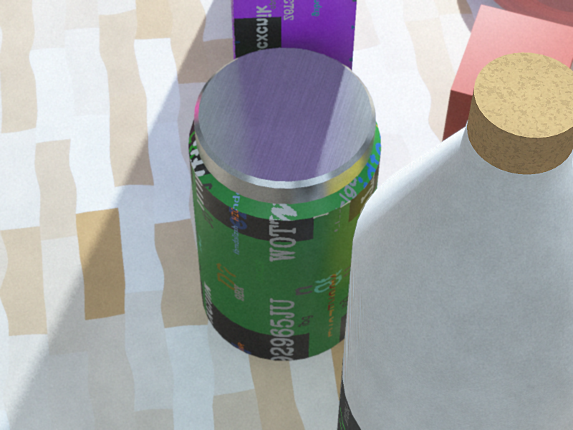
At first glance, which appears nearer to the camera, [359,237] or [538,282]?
[538,282]

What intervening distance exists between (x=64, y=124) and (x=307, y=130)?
23.5 centimetres

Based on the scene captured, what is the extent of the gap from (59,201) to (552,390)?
378 millimetres

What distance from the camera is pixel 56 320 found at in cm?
66.9

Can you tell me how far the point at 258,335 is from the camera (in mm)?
633

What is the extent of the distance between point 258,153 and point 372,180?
0.054 metres

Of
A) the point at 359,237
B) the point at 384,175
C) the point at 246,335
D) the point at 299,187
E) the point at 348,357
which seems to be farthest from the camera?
the point at 384,175

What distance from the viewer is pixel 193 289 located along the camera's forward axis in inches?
26.81

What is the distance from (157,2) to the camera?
80.1 cm

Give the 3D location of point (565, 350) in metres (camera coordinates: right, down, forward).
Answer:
(0.083, 0.040, 0.389)

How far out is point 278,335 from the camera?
2.066 ft

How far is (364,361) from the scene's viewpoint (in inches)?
16.88

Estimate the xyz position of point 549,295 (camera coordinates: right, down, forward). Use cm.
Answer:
(7.6, 2.3, 37.8)

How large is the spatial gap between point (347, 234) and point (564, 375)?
194 millimetres

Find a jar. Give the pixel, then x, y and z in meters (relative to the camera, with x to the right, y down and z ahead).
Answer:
[281,198], at (-0.002, -0.007, 0.544)

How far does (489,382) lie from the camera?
39.1 cm

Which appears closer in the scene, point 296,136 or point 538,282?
point 538,282

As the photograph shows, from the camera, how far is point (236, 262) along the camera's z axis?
588mm
